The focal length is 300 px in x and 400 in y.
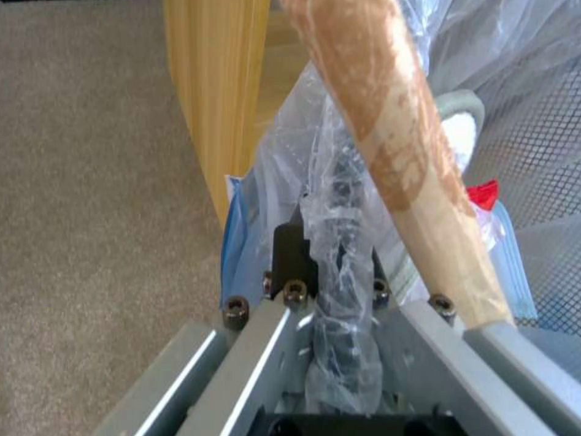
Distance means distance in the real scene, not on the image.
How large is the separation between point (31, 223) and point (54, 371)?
0.635ft

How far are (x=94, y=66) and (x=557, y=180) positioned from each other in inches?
30.92

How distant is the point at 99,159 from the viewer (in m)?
0.545

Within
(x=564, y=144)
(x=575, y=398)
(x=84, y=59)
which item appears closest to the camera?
(x=575, y=398)

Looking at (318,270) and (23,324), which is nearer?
(318,270)

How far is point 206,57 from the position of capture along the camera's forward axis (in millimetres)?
421

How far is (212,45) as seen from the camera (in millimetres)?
389

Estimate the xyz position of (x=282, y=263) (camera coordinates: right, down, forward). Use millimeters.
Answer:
(-3, 13, 111)

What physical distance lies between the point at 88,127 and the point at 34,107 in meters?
0.104

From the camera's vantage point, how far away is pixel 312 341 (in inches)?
3.97

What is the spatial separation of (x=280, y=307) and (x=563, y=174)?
0.222 m

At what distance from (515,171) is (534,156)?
13 millimetres

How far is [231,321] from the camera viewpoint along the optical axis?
93 millimetres

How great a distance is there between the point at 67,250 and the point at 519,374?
564mm

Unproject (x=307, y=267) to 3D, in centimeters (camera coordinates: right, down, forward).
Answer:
(0.6, 1.4, 11.0)

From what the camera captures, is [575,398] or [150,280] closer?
[575,398]

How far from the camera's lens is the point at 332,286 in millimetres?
104

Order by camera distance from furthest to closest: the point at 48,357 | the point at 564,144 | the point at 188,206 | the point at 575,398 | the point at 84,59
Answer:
the point at 84,59 > the point at 188,206 > the point at 48,357 > the point at 564,144 > the point at 575,398

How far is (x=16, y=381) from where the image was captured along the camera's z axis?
37.7 cm

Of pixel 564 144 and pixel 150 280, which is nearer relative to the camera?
pixel 564 144

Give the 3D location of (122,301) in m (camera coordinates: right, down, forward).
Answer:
(-0.256, 0.095, 0.448)

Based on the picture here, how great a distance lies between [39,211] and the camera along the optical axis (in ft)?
1.571

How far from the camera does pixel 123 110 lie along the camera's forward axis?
1.991 feet
